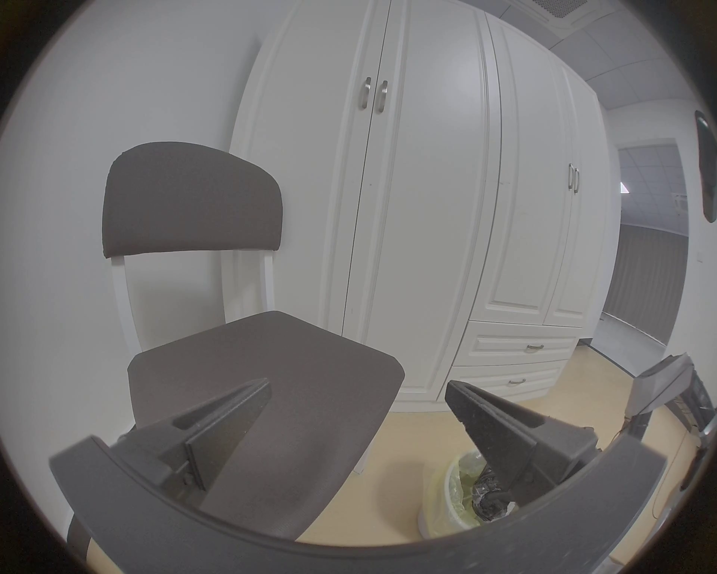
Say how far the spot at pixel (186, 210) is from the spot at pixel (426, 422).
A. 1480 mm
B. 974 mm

B

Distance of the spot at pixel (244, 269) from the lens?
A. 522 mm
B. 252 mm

A

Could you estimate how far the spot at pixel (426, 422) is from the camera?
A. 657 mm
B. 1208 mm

A

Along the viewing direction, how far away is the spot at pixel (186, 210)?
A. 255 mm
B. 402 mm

A

